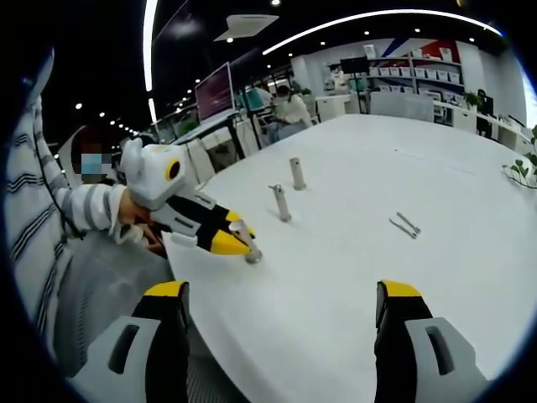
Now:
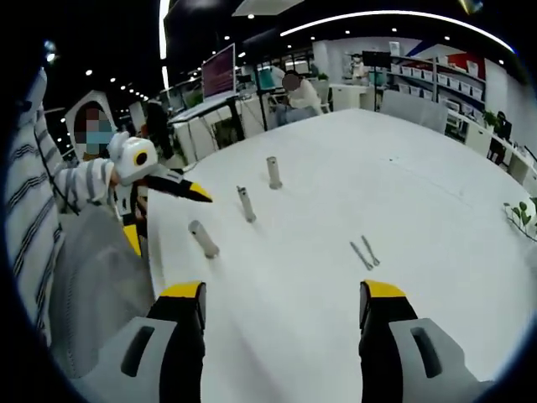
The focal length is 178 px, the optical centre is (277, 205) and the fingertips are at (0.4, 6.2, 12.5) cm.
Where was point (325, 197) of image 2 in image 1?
[350, 189]
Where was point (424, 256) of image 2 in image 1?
[453, 219]
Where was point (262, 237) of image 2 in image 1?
[301, 233]
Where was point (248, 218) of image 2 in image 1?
[283, 219]
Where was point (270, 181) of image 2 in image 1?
[294, 183]
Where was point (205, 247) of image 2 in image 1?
[246, 252]
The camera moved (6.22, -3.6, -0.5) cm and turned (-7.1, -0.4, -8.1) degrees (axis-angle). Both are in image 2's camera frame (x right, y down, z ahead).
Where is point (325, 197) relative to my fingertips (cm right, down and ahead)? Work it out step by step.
Same point in image 1: (350, 189)
Lens distortion: too large to triangulate
Depth by eye ≈ 32.2 cm
Right of the camera ≈ 8.9 cm
Down from the camera ≈ -1.4 cm
Offset = (right, down, depth) - fingertips = (8.9, -1.4, 32.2) - (0.4, 6.2, 12.5) = (8.5, -7.6, 19.7) cm
Between the fingers? no
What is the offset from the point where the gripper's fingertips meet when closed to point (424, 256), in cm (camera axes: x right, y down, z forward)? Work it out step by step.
Same point in image 1: (453, 219)
Lens distortion: significant, but it mostly cancels in the depth
With the camera's turn undone = (453, 219) rotated by (7.1, 0.4, 8.1) degrees = (451, 222)
Shift in y = 222 - 256 = -34 px
Pixels from centre = 222 - 205 = 17 px
Depth = (focal length · move down - pixels from centre · move ahead) / shift = (178 · (-3.6) - 17 · (-0.5)) / (-34) = (-640.8 - (-8.5)) / (-34) = -632.3 / (-34) = 18.6 cm
Right of the camera ≈ 21.6 cm
Down from the camera ≈ 7.5 cm
Offset = (right, down, depth) - fingertips = (21.6, 7.5, 18.6) - (0.4, 6.2, 12.5) = (21.2, 1.3, 6.1) cm
Between the fingers? no
